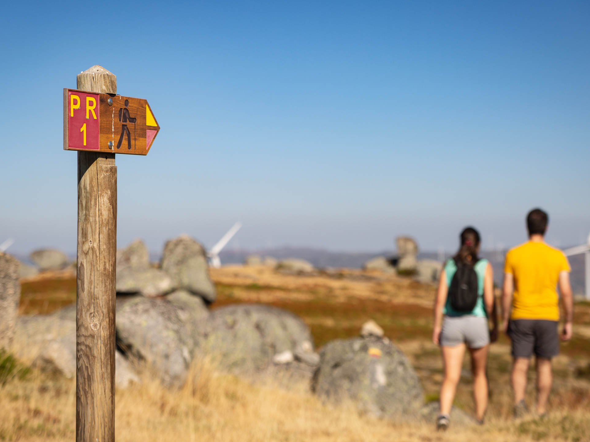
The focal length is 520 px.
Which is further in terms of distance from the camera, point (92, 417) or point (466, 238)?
point (466, 238)

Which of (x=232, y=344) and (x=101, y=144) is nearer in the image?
(x=101, y=144)

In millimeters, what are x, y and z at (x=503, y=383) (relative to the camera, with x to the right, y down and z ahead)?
(6358, 4959, 15839)

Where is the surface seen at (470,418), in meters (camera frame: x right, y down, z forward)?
(3.32, 3.74, 9.78)

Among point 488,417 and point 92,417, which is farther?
point 488,417

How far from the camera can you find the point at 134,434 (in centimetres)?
655

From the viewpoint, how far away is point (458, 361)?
736cm

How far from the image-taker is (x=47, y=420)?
6520mm

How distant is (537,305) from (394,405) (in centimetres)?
364

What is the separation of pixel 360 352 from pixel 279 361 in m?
3.48

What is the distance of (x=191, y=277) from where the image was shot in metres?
18.3

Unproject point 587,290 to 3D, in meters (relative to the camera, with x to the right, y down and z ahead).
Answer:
(31.97, 7.65, 57.12)

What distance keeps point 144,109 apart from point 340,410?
276 inches

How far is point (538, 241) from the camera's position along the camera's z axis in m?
7.50

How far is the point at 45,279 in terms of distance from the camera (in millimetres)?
36583

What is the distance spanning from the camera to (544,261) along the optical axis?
7311 millimetres

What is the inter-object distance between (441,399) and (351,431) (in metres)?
1.39

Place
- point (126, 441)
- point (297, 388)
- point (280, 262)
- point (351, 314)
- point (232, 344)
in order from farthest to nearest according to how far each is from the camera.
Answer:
point (280, 262)
point (351, 314)
point (232, 344)
point (297, 388)
point (126, 441)

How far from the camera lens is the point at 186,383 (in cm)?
940

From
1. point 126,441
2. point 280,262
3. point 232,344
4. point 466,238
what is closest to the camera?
point 126,441

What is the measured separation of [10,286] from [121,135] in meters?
6.40

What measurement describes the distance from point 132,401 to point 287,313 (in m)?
8.23

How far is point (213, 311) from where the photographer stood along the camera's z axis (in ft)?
49.8
